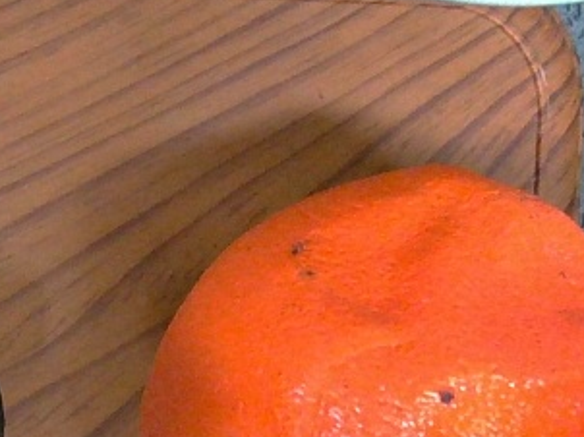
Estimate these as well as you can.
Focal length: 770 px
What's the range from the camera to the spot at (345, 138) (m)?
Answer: Approximately 0.141 meters.
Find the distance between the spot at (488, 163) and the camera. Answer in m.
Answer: Around 0.149 meters.
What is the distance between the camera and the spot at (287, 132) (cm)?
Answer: It's 13.8 centimeters away.
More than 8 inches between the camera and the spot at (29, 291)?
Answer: No
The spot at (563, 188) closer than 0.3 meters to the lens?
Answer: Yes
